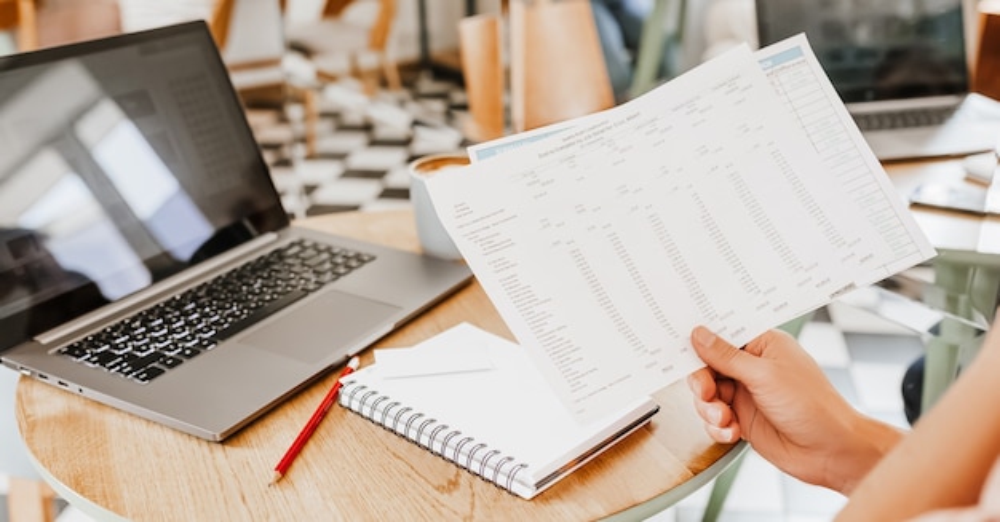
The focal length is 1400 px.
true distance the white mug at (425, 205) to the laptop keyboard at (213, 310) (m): 0.208
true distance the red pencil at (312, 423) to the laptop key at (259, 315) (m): 0.172
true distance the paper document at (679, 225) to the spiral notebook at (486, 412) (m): 0.189
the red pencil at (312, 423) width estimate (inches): 0.3
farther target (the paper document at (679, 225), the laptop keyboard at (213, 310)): laptop keyboard
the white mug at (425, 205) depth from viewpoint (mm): 1226
